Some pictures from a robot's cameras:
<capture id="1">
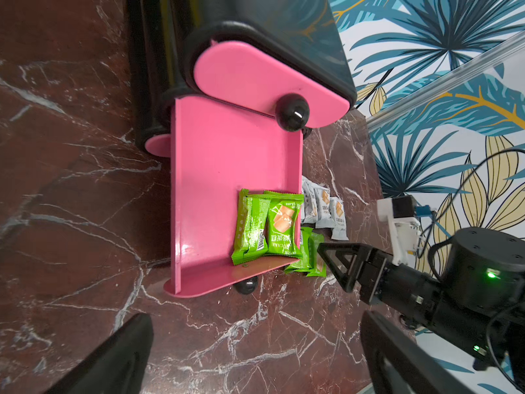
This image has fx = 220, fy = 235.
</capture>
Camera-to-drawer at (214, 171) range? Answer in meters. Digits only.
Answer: 0.239
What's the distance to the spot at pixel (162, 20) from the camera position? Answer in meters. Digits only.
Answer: 0.186
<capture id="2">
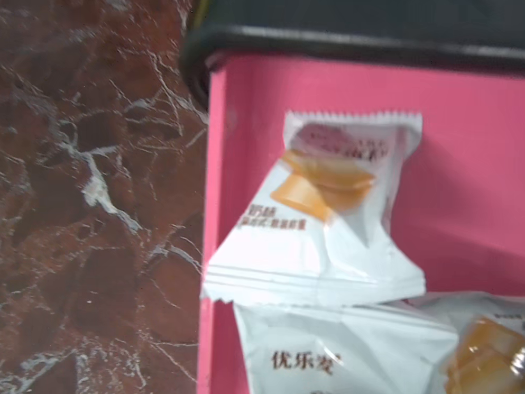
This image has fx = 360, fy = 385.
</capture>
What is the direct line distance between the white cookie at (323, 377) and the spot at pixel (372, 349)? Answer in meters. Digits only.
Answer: 0.013
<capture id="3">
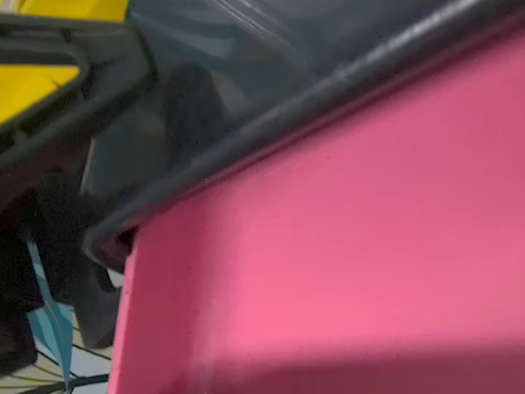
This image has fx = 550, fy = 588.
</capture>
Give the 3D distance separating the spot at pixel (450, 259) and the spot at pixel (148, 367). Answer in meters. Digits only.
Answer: 0.095
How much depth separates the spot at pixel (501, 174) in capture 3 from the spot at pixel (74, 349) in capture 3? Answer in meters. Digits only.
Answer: 0.544
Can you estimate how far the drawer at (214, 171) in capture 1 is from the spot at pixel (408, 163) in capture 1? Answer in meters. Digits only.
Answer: 0.747
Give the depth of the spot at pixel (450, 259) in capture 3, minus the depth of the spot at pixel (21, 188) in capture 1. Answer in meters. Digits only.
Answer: -0.071
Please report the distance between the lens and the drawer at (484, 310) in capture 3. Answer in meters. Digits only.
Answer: 0.100
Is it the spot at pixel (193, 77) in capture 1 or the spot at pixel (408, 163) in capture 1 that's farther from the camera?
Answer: spot at pixel (408, 163) in capture 1
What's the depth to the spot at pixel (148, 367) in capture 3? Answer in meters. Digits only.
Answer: 0.163
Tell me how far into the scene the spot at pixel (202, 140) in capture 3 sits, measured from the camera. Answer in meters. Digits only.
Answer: 0.130
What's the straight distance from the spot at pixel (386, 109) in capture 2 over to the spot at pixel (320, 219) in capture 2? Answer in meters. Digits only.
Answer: 0.068
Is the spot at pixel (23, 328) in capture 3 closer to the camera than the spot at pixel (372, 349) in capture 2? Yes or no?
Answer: no
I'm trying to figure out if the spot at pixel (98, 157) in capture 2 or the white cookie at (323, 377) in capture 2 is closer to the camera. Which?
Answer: white cookie at (323, 377) in capture 2
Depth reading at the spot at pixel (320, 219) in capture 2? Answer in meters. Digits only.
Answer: 0.087
